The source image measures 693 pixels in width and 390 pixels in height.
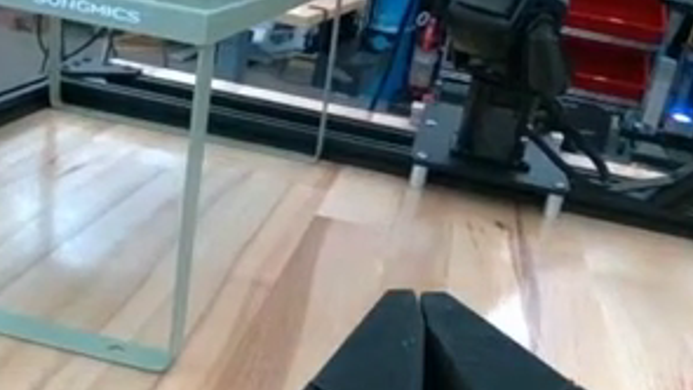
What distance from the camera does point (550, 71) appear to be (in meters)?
0.576

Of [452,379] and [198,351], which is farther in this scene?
[198,351]

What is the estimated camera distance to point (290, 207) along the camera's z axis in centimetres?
51.4

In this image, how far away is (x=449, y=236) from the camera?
1.693 ft

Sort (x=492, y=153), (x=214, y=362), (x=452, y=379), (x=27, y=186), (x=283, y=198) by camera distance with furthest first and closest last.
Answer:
(x=492, y=153), (x=283, y=198), (x=27, y=186), (x=214, y=362), (x=452, y=379)

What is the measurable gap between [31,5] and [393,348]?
24.2cm

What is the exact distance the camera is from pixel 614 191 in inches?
23.58

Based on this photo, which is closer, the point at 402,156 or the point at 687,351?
the point at 687,351

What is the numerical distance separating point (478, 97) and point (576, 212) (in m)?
0.120

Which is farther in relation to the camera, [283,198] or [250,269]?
[283,198]

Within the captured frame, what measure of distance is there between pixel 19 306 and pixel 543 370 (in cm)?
32.3

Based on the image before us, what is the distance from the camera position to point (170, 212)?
0.477 metres

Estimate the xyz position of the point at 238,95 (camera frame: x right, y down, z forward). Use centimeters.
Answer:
(-9.7, -8.9, 68.2)

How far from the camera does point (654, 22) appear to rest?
359.9cm

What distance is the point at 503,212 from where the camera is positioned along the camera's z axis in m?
0.579

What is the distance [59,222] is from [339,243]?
0.541 feet

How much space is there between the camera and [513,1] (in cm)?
55.3

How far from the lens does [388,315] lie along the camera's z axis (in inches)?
3.79

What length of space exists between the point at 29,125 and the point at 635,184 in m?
0.479

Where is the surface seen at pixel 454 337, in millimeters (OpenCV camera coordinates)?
(12, 16, 88)

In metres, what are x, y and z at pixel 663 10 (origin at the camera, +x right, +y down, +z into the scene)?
(1.503, -0.873, 3.588)

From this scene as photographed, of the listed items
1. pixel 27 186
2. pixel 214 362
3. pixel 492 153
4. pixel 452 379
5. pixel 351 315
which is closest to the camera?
pixel 452 379

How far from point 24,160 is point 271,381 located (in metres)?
0.282
